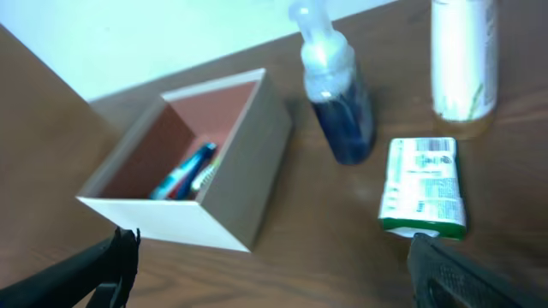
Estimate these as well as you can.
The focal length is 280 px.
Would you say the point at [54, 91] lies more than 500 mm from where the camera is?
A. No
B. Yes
B.
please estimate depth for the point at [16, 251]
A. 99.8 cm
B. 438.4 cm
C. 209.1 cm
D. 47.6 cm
D.
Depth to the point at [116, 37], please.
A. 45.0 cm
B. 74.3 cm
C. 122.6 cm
B.
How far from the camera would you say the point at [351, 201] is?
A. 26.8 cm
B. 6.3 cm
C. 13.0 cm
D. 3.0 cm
A.
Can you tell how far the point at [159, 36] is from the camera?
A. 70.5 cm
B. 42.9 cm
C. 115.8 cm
A.
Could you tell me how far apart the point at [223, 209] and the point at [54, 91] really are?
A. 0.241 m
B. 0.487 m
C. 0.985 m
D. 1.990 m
C.
